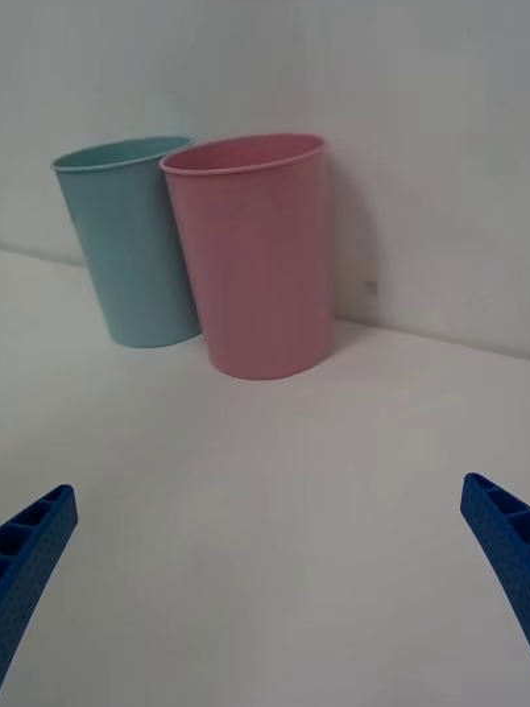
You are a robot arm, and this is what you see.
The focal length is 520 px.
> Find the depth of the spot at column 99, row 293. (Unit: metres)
around 0.63 metres
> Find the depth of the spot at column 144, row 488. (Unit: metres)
around 0.44 metres
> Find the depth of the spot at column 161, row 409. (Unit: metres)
around 0.53 metres
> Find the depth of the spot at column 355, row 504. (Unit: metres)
around 0.40 metres
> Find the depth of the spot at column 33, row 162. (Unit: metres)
around 0.86 metres
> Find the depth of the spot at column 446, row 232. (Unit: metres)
around 0.52 metres
